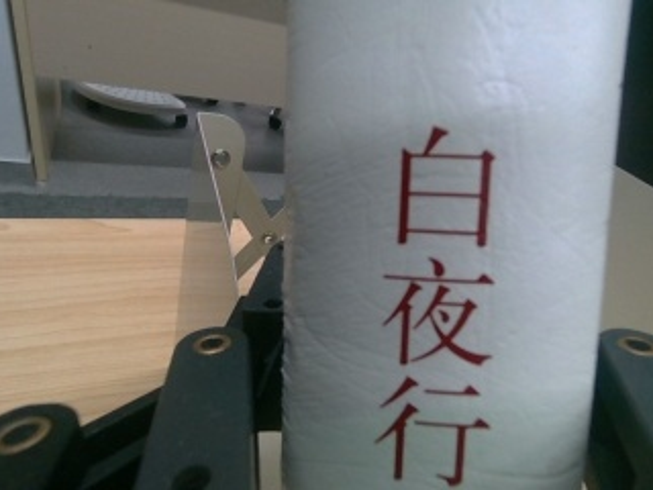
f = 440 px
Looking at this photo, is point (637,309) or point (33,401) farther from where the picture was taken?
Point (637,309).
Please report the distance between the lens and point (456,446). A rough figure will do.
62 millimetres.
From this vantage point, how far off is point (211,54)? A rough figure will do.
1311 millimetres.
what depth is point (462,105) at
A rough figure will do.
54 millimetres.
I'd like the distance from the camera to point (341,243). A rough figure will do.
60 millimetres.
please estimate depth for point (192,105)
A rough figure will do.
1949 millimetres.
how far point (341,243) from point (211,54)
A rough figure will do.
1411 millimetres.
